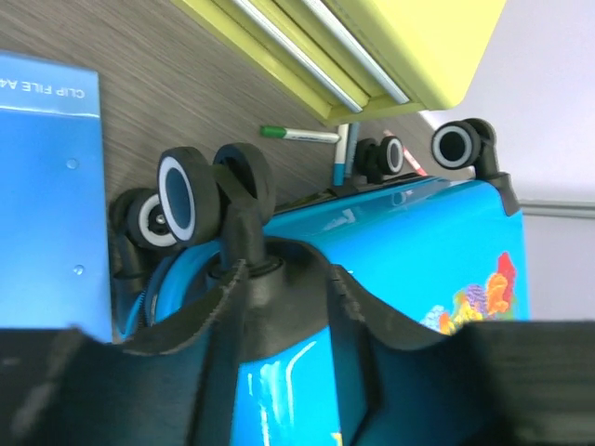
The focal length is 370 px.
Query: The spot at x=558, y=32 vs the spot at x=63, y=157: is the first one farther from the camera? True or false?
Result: True
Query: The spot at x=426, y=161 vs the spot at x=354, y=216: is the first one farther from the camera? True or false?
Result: True
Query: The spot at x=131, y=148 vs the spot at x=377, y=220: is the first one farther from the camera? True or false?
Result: True
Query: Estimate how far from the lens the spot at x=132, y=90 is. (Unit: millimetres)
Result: 332 millimeters
